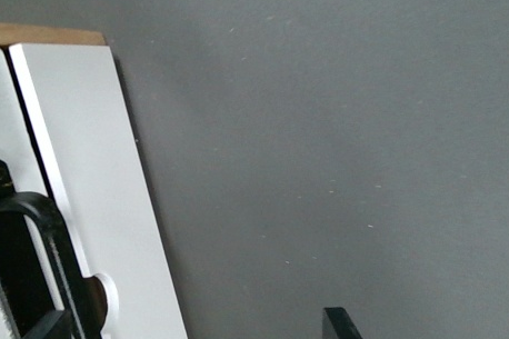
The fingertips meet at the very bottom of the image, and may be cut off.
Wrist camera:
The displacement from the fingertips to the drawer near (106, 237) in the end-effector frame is 6.7 cm left, 1.2 cm up and 11.4 cm forward.
